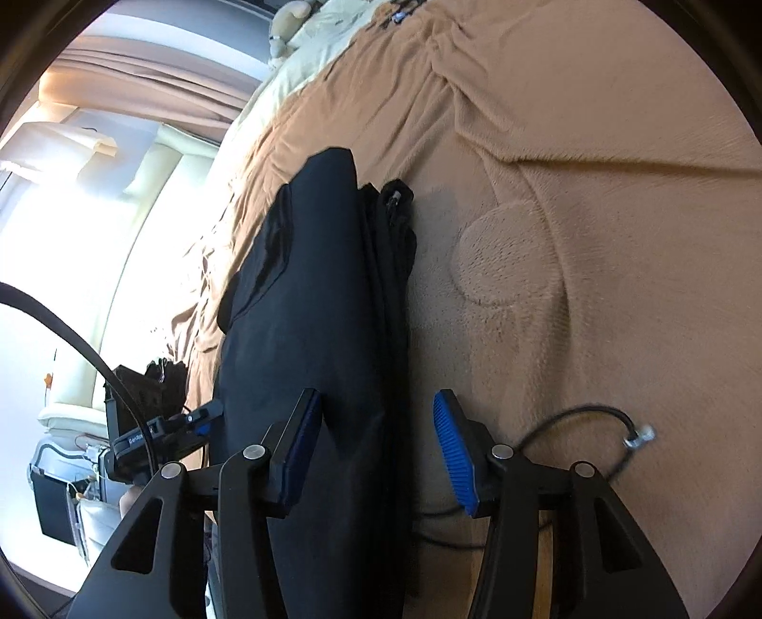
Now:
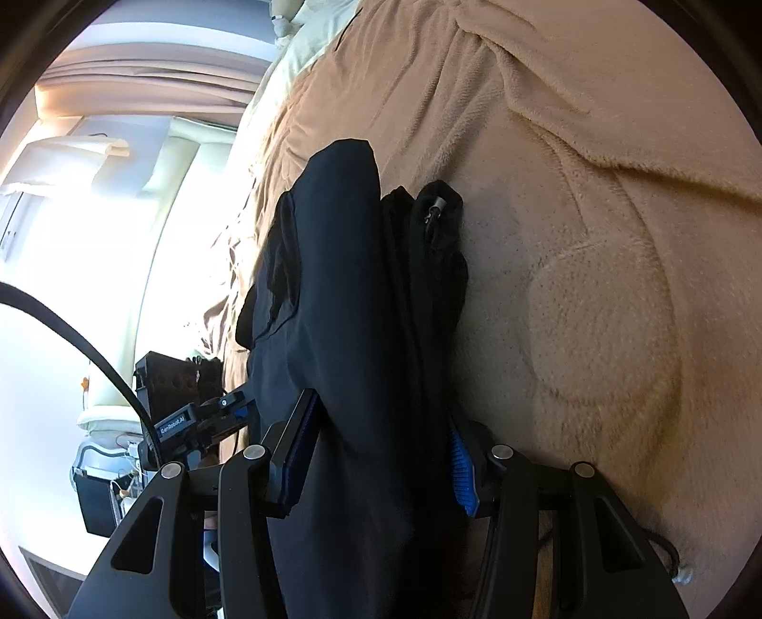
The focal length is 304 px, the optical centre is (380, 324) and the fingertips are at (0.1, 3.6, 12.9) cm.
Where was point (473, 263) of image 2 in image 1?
[421, 236]
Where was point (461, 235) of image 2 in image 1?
[413, 219]
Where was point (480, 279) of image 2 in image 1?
[426, 247]
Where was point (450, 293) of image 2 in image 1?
[404, 255]
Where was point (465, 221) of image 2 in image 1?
[416, 210]
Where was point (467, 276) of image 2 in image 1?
[416, 245]
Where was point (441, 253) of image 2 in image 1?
[398, 226]
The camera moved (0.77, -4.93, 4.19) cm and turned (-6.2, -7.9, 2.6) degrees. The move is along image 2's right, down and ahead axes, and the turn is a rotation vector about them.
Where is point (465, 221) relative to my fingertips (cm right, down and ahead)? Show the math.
Same point in image 1: (416, 210)
Lens distortion: too large to triangulate
Estimated depth ≈ 12.3 cm
Right of the camera ≈ 3.7 cm
Down from the camera ≈ -4.5 cm
Offset = (right, down, depth) - fingertips = (3.7, -4.5, 12.3) - (0.1, 3.6, 12.9) = (3.6, -8.1, -0.6) cm
Is that point where the fingertips would close? no
